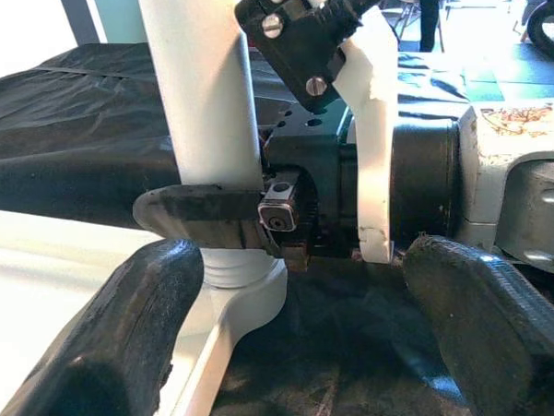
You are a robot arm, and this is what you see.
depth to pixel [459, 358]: 3 in
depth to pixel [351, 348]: 7 in
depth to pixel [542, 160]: 4 in
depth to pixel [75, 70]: 22 in
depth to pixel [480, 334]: 3 in
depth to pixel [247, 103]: 6 in
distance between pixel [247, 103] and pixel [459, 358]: 4 in
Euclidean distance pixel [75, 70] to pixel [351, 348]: 23 in
